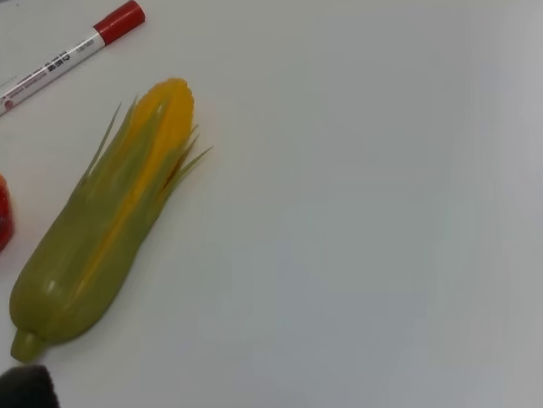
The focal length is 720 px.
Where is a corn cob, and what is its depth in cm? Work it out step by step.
Pixel: (105, 229)
Edges: (20, 360), (191, 90)
Span in the image = √((191 − 20)² + (360 − 90)²) = 320 px
Real span ≈ 20.3 cm
Depth = focal length × real span / span in the image = 720 × 20.3 / 320 = 45.7 cm
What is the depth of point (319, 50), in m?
0.56
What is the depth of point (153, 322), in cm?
42.8
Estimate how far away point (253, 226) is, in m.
0.47
